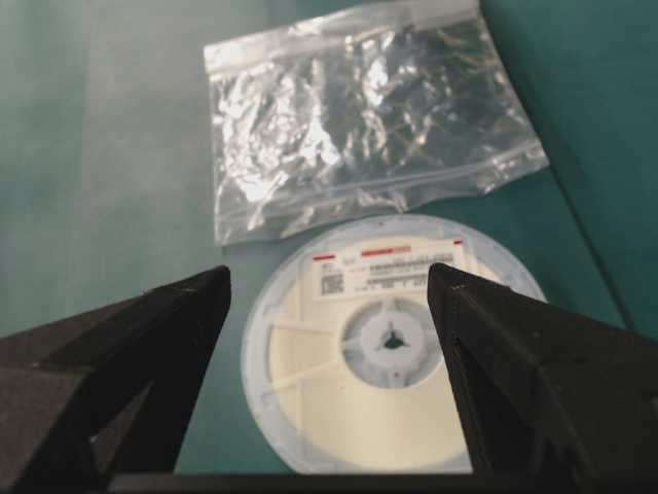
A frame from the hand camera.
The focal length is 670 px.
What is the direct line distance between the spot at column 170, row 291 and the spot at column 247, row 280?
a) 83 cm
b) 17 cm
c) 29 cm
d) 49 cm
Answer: c
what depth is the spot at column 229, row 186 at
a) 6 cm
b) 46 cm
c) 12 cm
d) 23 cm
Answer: b
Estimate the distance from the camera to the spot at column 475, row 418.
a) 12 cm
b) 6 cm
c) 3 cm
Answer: a
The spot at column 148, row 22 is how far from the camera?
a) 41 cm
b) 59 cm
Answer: b
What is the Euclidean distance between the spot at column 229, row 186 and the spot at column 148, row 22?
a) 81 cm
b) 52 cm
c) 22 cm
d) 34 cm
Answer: c
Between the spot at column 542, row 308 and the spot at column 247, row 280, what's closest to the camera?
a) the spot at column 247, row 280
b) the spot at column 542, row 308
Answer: b
